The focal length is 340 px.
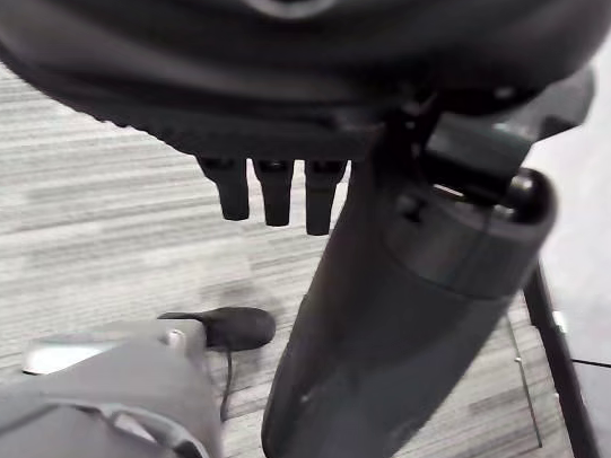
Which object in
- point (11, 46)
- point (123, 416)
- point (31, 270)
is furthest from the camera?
point (31, 270)

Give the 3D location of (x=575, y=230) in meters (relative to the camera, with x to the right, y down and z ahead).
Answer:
(0.489, 0.004, 0.614)

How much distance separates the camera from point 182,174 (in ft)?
2.027

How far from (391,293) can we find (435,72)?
0.041 meters

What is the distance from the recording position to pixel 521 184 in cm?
6.4

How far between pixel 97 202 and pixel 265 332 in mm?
352

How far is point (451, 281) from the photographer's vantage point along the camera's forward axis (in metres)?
0.066

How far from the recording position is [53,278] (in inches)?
21.26

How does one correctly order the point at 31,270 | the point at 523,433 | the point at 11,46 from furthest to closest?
1. the point at 523,433
2. the point at 31,270
3. the point at 11,46

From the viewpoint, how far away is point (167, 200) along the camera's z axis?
602 mm

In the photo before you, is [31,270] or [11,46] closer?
[11,46]

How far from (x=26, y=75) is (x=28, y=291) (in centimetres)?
61.0

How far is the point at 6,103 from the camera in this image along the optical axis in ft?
1.915

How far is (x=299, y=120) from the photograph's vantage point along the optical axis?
0.063 meters

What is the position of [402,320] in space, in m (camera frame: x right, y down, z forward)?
(0.021, 0.020, 0.073)

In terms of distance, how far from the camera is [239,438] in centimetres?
53.4

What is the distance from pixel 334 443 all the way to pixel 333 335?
0.044 metres

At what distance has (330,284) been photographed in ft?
0.279

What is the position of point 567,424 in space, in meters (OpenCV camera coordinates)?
(0.540, 0.403, 0.669)

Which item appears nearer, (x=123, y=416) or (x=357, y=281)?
(x=357, y=281)

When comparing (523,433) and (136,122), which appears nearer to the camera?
(136,122)

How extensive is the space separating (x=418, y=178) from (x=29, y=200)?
67.5cm

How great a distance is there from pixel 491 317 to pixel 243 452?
591mm
